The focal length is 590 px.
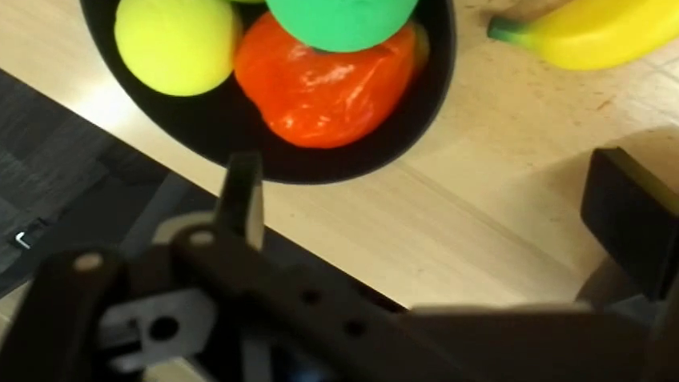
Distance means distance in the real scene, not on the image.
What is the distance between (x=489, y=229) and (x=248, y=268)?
0.992 feet

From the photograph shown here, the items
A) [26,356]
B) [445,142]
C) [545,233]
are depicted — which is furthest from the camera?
[545,233]

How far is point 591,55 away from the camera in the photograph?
0.252m

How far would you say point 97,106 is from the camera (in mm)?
398

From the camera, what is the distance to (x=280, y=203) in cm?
41.6

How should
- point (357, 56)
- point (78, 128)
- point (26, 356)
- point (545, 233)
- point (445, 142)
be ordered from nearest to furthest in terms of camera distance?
point (26, 356), point (357, 56), point (445, 142), point (545, 233), point (78, 128)

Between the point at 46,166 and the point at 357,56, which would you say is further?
the point at 46,166

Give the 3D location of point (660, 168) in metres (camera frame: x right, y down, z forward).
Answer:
(0.173, -0.012, 0.317)

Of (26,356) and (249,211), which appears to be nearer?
(26,356)

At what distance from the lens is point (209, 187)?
16.74 inches

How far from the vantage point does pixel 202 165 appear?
16.18 inches

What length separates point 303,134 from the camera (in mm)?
266

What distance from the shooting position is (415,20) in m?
0.256

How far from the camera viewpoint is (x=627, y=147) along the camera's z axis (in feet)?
1.031

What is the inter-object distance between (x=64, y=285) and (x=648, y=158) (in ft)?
1.001

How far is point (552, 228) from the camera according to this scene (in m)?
0.366

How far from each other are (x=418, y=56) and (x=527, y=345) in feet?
0.623

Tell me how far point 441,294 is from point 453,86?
181mm

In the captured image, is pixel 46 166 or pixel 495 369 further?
pixel 46 166

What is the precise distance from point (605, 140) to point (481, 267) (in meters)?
0.131

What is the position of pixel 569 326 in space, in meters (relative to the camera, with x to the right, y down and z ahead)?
(0.035, 0.021, 0.092)

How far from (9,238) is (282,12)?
239.5cm

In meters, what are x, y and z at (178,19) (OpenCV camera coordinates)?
(-0.070, -0.075, 0.252)
